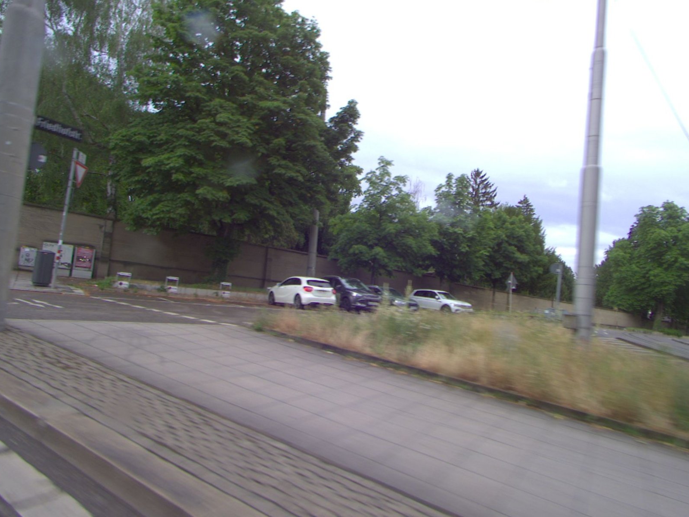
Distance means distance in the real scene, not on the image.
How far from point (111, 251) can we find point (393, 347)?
63.1 ft

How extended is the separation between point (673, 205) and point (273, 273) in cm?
6066

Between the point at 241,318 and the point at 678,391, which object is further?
the point at 241,318

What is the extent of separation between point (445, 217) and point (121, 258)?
750 inches

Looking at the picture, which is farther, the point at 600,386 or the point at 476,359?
the point at 476,359

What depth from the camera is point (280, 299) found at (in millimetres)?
20086

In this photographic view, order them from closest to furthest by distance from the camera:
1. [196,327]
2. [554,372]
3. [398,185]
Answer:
[554,372], [196,327], [398,185]

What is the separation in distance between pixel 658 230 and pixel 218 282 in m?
60.3

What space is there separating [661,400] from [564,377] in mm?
1313

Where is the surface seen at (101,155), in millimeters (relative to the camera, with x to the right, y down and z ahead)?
(-12753, -5203, 23335)

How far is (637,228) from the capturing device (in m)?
64.9

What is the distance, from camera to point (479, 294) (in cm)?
3894

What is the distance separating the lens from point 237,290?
21.8 m

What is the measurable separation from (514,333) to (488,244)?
2552 centimetres

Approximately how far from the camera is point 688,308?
59084 millimetres

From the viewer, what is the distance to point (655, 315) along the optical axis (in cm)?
6049

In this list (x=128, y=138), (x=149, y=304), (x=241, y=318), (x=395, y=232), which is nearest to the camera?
(x=241, y=318)

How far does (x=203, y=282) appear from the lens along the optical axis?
21565 mm

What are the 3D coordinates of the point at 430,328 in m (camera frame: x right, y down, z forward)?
(1.92, 1.49, 9.30)

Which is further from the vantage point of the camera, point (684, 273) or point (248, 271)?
point (684, 273)

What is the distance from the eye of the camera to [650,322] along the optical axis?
6363cm

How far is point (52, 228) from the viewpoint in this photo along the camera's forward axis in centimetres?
2059

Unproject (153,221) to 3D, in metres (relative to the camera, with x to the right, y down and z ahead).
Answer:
(-8.33, -1.55, 19.19)
